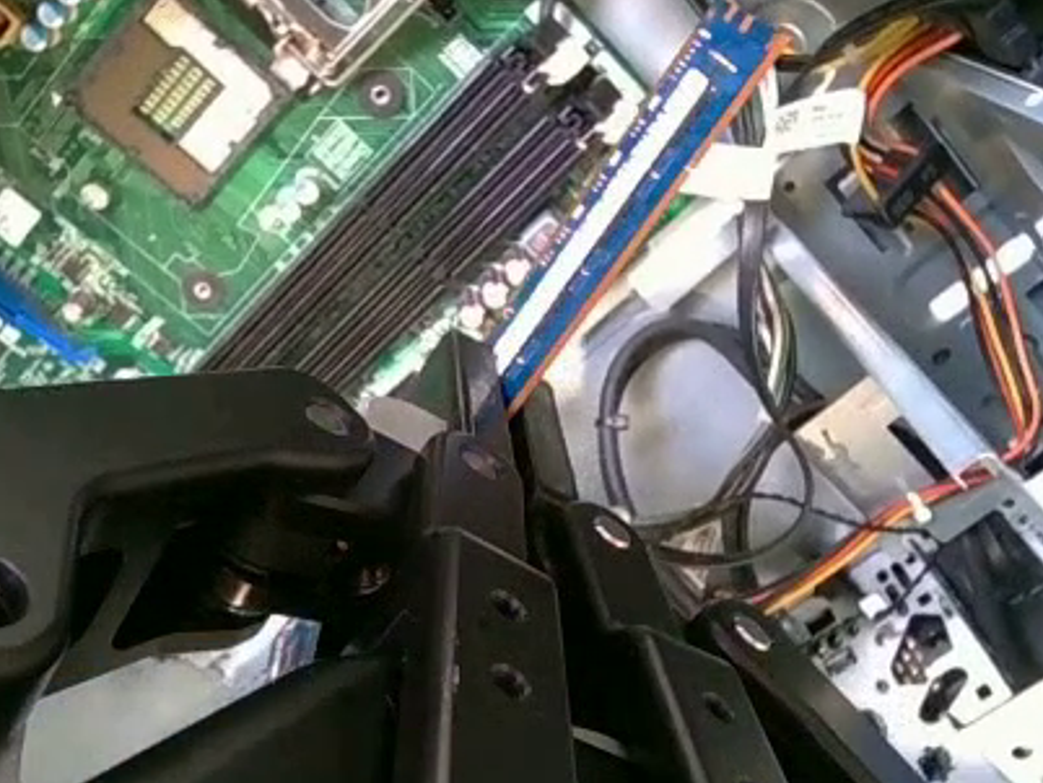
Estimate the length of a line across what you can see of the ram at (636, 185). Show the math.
Real span ≈ 5.9 cm
Edges: (504, 372), (754, 19)
Span in pixels = sqrt((754 - 504)^2 + (372 - 19)^2) = 433 px
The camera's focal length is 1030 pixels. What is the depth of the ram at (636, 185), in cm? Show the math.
Depth = focal length * real span / span in pixels = 1030 * 5.9 / 433 = 14.0 cm
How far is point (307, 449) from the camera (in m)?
0.107
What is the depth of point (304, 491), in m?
0.106
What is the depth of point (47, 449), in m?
0.084
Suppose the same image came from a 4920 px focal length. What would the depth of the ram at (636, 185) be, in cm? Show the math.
Depth = focal length * real span / span in pixels = 4920 * 5.9 / 433 = 67.0 cm
